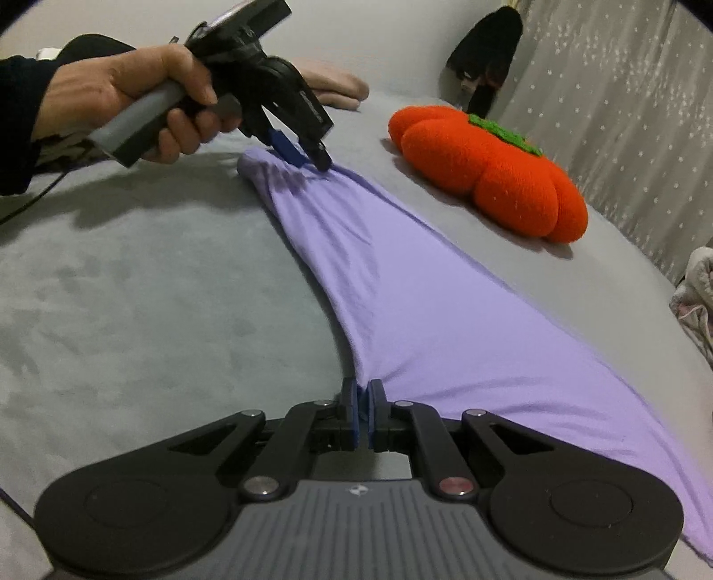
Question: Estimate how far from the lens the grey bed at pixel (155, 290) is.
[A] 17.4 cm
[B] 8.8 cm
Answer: A

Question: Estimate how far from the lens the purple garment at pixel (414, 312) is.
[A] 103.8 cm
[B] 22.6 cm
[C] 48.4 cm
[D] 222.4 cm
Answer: B

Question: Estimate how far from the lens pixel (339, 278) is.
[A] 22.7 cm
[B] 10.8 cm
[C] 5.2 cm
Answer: A

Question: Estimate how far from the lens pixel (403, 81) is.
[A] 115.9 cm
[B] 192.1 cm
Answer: B

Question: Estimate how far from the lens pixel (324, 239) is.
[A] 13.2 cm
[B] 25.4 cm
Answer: B

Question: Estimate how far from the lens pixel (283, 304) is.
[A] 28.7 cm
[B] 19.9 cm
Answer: B

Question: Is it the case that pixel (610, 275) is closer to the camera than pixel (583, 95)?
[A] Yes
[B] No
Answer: A

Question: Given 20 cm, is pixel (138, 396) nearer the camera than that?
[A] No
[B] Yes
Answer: B

